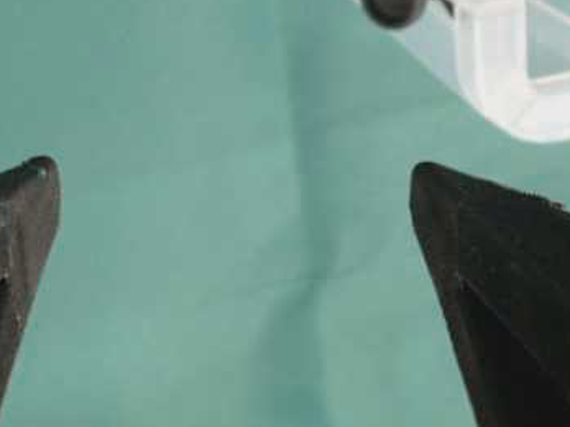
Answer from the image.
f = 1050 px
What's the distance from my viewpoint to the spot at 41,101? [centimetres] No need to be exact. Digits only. 39
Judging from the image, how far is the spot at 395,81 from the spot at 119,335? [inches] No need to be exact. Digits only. 6
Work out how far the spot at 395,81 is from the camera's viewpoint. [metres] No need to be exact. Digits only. 0.43
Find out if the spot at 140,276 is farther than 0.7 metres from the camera No.
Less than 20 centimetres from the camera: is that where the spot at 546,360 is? Yes.
